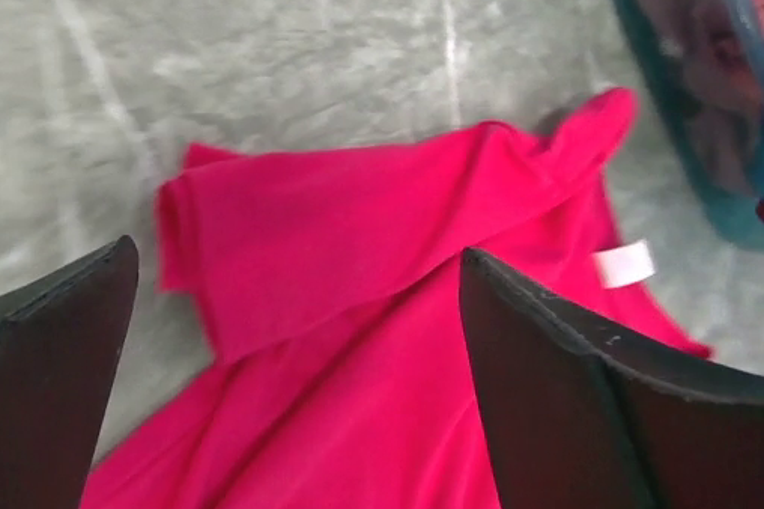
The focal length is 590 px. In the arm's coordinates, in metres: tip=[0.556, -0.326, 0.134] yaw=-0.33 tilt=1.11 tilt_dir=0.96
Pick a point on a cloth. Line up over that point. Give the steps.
Cloth: at (330, 429)
Where the gripper would land: (185, 264)
Error right in the image ~ 0.071 m
Error up in the image ~ -0.072 m
Image right, in the arm's axes = (cos(yaw), sin(yaw)) = (cos(-0.33), sin(-0.33)) = (0.946, -0.324)
Image up, in the arm's axes = (-sin(yaw), cos(yaw)) = (0.324, 0.946)
Move = error right * image right + error up * image up = 0.071 * (0.946, -0.324) + (-0.072) * (0.324, 0.946) = (0.044, -0.091) m
Target = tip + move = (0.556, -0.326) + (0.044, -0.091) = (0.600, -0.417) m
Length of the move = sqrt(0.044**2 + (-0.091)**2) = 0.101 m
Lined up already (within 0.02 m)? 0.101 >= 0.02, so no
